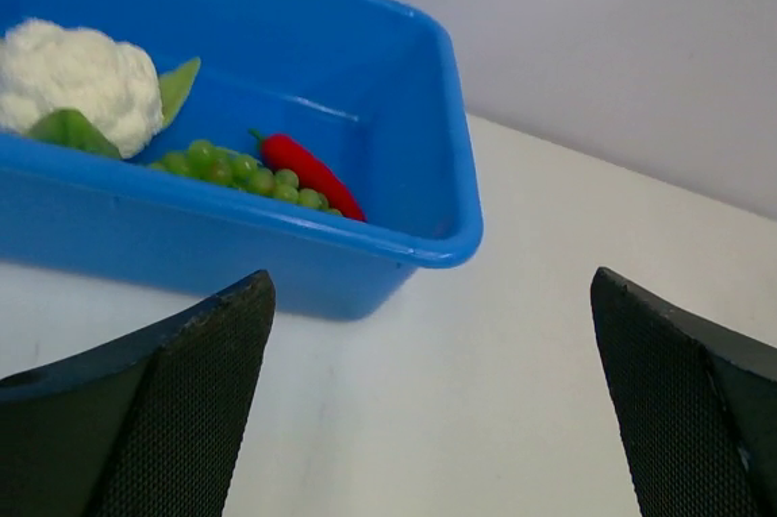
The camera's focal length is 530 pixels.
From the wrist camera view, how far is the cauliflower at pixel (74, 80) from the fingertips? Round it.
0.31 m

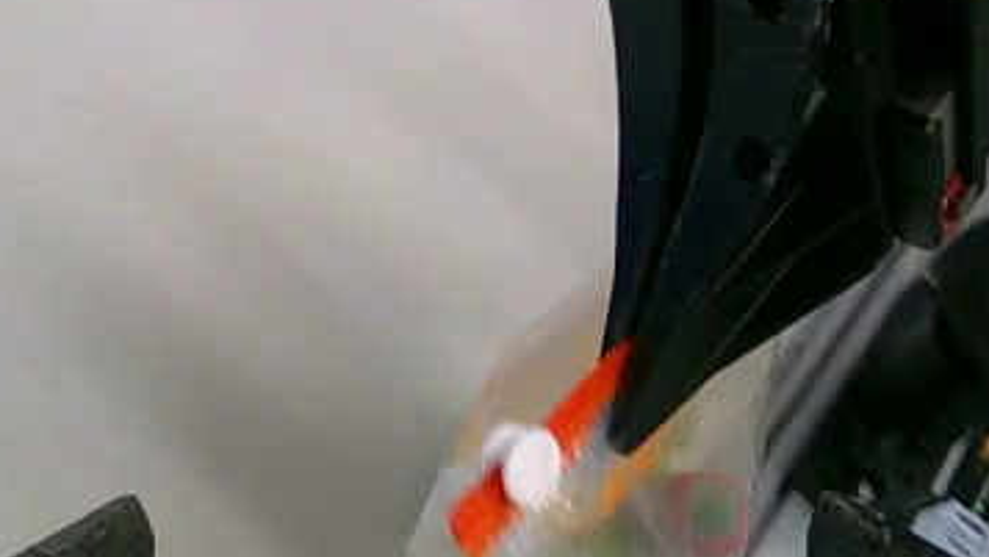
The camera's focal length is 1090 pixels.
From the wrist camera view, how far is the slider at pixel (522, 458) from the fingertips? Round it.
0.06 m

